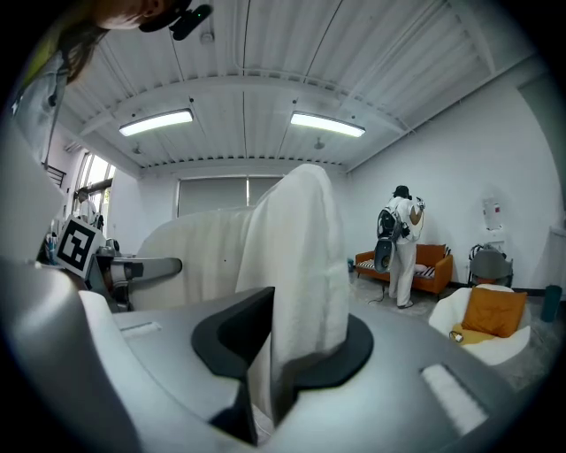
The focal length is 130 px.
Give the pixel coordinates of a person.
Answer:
(402,243)

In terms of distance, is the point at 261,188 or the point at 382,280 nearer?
the point at 382,280

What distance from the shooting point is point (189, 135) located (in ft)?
5.756

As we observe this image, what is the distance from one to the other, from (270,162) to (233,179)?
965 mm

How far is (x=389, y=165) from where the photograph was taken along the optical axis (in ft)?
7.159

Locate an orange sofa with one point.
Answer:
(431, 266)

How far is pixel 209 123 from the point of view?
161.0 centimetres

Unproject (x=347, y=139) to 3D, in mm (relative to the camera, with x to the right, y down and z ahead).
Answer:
(1193, -1686, 2248)

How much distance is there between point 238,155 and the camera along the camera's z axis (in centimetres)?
262.9

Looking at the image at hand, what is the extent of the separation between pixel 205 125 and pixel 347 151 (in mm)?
2878

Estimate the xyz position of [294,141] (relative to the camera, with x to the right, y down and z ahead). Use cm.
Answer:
(15.8, -161.2, 233.0)

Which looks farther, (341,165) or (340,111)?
(341,165)

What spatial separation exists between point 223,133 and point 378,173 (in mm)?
3185

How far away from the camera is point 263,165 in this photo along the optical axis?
9.503ft

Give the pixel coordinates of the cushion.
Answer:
(300,257)

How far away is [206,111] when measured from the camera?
1.365 metres

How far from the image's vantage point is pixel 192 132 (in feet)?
5.551

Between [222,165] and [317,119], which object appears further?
[222,165]

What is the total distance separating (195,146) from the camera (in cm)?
206.7

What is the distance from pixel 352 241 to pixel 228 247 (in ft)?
11.813
